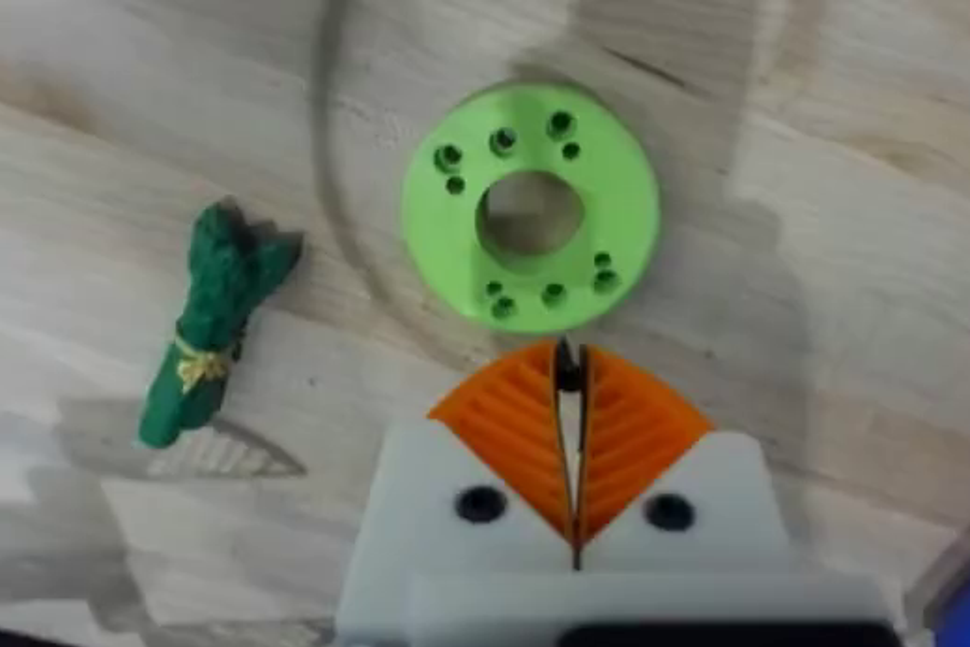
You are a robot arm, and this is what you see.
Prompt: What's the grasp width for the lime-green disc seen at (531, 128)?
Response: 8.7 centimetres

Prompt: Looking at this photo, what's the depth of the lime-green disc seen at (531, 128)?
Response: 21.8 centimetres

